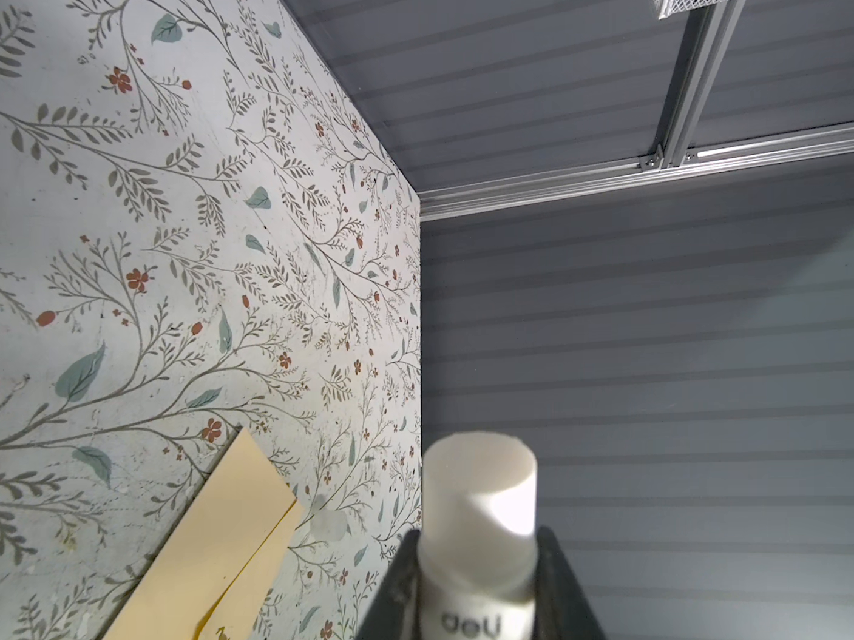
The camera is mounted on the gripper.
Q1. After rotating the image 180 degrees, does the envelope appear to the left of the small translucent cap near (477,537)?
1) no
2) yes
A1. 1)

Q2. Is the envelope neither left of the centre nor in the exact middle of the photo?
1) no
2) yes
A2. 1)

Q3. To make the envelope as far from the camera as the small translucent cap near (477,537), which way would the envelope need to move, away from the camera or toward the camera?
1) toward the camera
2) away from the camera
A3. 1)

